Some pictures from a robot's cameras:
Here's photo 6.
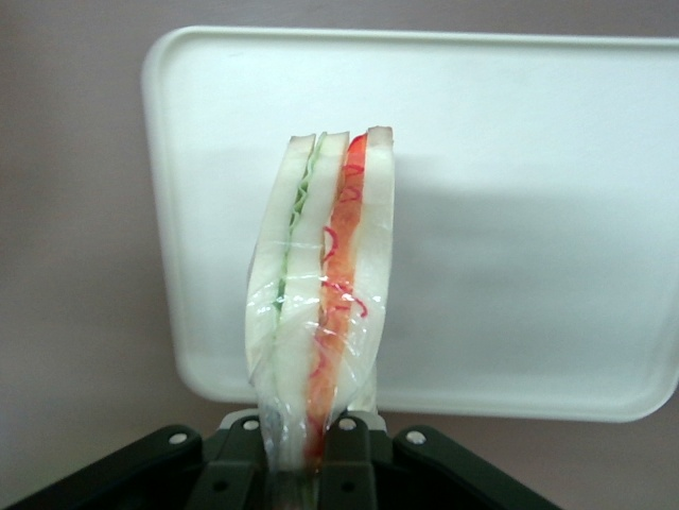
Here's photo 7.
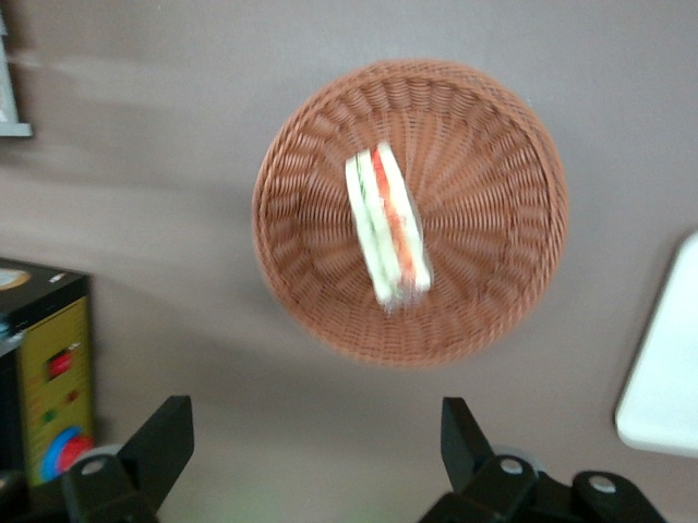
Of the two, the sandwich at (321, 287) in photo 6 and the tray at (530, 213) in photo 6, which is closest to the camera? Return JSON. {"answer": "sandwich"}
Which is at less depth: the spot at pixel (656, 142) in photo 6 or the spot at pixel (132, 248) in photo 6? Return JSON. {"answer": "spot at pixel (656, 142) in photo 6"}
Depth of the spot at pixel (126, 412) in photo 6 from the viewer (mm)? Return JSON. {"answer_mm": 357}
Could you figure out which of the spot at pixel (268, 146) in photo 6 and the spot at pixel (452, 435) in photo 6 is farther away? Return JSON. {"answer": "spot at pixel (452, 435) in photo 6"}
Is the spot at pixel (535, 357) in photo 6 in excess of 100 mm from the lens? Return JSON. {"answer": true}
